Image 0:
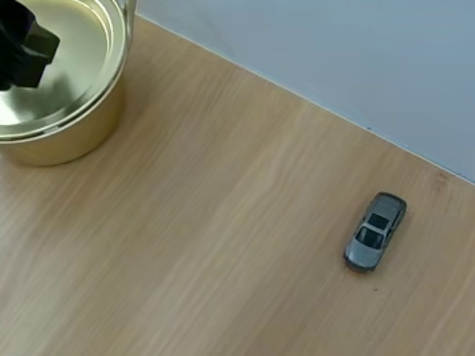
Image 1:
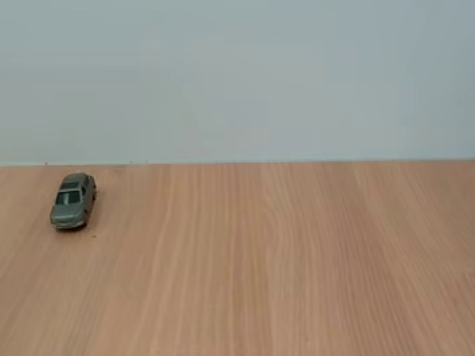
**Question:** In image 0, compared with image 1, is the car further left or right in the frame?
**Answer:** right

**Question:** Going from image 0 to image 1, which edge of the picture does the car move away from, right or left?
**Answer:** right

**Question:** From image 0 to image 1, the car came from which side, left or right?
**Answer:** right

